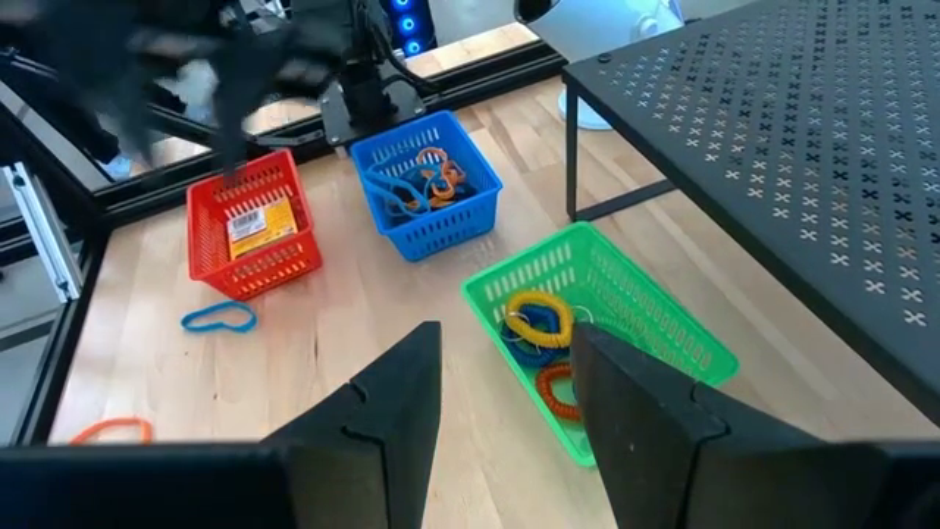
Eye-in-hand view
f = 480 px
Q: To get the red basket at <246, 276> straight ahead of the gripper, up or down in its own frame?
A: Down
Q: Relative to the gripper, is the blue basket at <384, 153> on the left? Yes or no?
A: Yes
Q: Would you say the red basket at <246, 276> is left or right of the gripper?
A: Left
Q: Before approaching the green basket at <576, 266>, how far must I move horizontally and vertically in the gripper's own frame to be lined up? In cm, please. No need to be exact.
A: Right by 8 centimeters and down by 8 centimeters
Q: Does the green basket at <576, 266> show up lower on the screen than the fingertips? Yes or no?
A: No
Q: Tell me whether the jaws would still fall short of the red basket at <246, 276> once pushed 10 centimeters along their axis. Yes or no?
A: Yes
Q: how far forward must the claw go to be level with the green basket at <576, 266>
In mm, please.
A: Approximately 262 millimeters
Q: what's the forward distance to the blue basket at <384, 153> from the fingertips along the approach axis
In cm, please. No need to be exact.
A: Approximately 42 centimeters
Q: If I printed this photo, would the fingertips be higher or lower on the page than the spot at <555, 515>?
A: Higher
